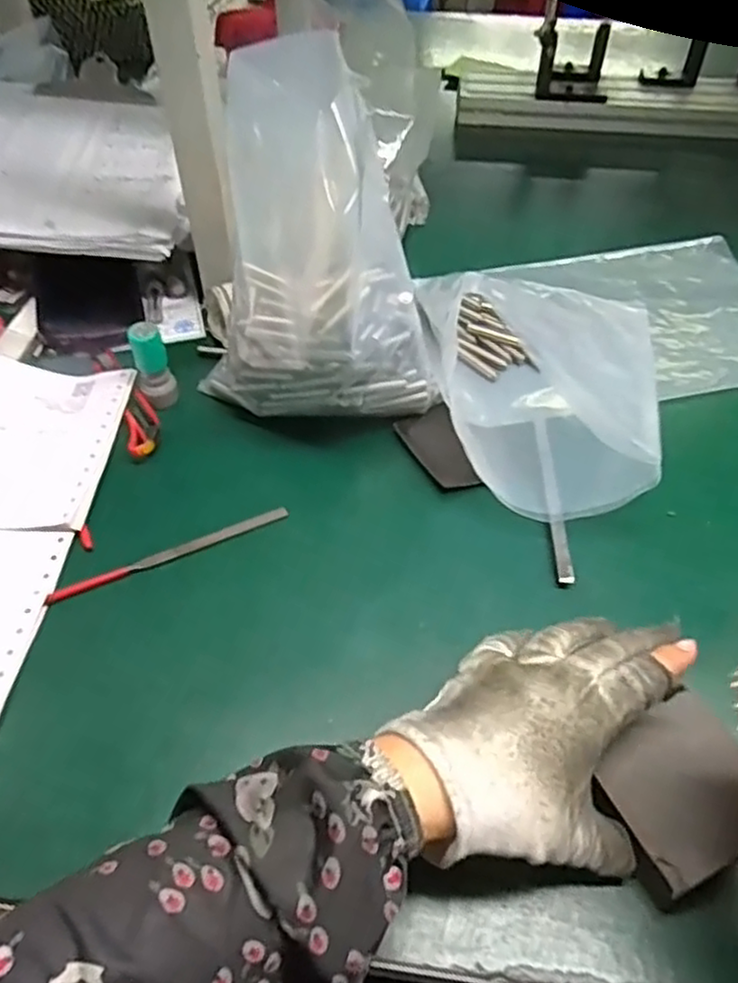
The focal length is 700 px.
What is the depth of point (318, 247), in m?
0.38
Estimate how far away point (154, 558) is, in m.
0.41
